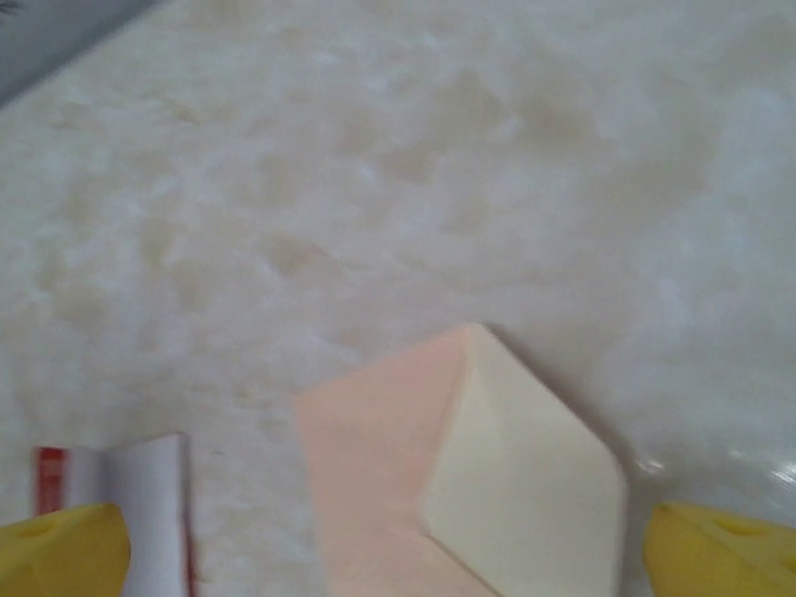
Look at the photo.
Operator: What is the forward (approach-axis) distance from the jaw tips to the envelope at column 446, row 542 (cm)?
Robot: Estimated 11.0 centimeters.
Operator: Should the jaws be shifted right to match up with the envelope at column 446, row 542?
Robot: Yes
